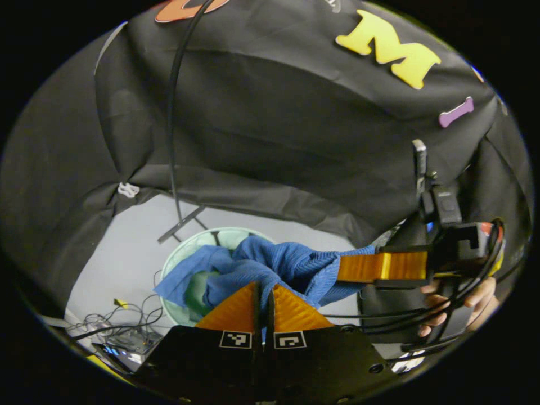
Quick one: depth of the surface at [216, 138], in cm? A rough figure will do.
approx. 60 centimetres
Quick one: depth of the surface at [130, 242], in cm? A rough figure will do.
approx. 70 centimetres
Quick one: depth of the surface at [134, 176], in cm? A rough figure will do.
approx. 74 centimetres
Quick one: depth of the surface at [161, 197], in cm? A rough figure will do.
approx. 93 centimetres
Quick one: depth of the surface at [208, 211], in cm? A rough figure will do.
approx. 97 centimetres
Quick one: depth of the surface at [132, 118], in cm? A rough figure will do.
approx. 47 centimetres
